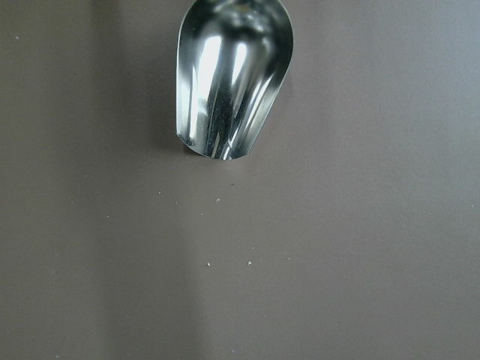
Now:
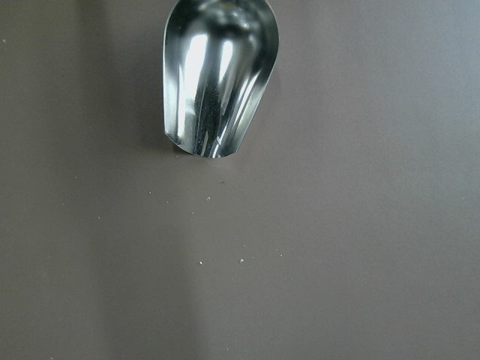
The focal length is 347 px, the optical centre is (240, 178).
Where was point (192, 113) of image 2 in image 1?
[204, 114]
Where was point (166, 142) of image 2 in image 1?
[177, 143]
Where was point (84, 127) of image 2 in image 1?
[95, 126]
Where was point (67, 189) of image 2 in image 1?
[77, 187]
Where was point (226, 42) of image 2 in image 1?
[240, 44]
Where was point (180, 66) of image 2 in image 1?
[193, 67]
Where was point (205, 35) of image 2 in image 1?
[219, 37]
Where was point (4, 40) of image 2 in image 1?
[17, 37]
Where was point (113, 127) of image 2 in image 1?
[124, 126]
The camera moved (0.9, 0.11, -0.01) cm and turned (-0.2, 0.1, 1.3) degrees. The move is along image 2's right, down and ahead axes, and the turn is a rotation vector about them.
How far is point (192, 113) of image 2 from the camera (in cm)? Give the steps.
Match in image 1: (204, 114)
Lens distortion: small
Corrected for the turn = (204, 114) rotated by (0.2, -0.1, -1.3) degrees = (202, 114)
Disparity in x = 202 - 192 = 10 px
Pixels from centre = 202 - 240 = -38 px
Depth = (focal length * move right - pixels from centre * move ahead) / disparity = (347 * 0.9 - (-38) * (-0.01)) / 10 = (312.3 - 0.38) / 10 = 311.92 / 10 = 31.2 cm
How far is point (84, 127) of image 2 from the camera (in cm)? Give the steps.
Match in image 1: (95, 126)
Lens distortion: small
Corrected for the turn = (95, 126) rotated by (0.2, -0.1, -1.3) degrees = (93, 128)
Disparity in x = 93 - 84 = 9 px, too small to triangulate
Estimated depth ~ 33.2 cm
